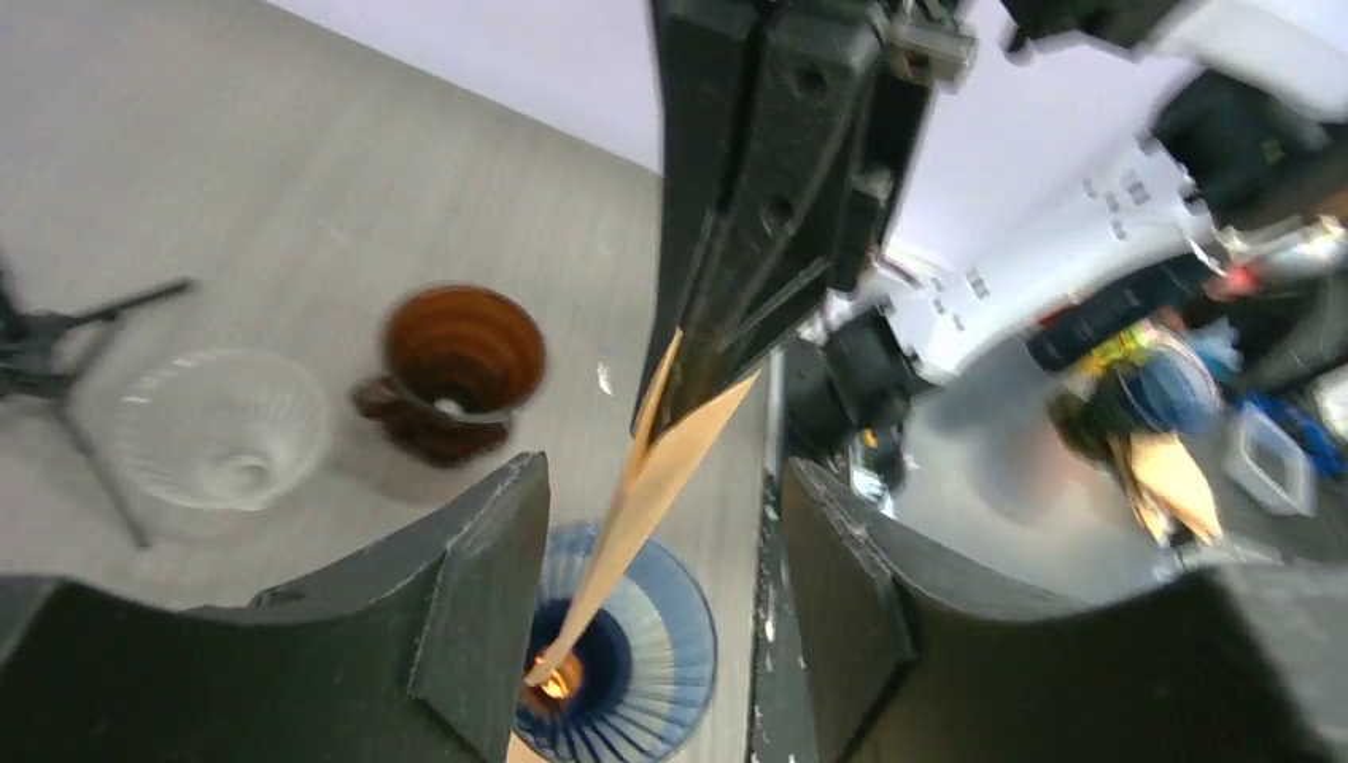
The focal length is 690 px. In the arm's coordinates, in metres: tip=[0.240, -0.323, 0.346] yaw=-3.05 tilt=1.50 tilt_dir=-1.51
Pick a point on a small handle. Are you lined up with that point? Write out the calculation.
Small handle: pixel (377, 398)
Spot straight below the gripper: (460, 724)
Offset right in the image ≈ -0.087 m
Offset up in the image ≈ 0.166 m
Image right, in the arm's axes = (cos(yaw), sin(yaw)) = (cos(-3.05), sin(-3.05)) = (-0.996, -0.091)
Image up, in the arm's axes = (-sin(yaw), cos(yaw)) = (0.091, -0.996)
Move = offset right × image right + offset up × image up = -0.087 × (-0.996, -0.091) + 0.166 × (0.091, -0.996) = (0.102, -0.157) m
Target = tip + move = (0.240, -0.323) + (0.102, -0.157) = (0.342, -0.480) m
Length of the move = √(0.102² + (-0.157)²) = 0.187 m
Lined up (within 0.02 m)? 0.187 ≥ 0.02, so no
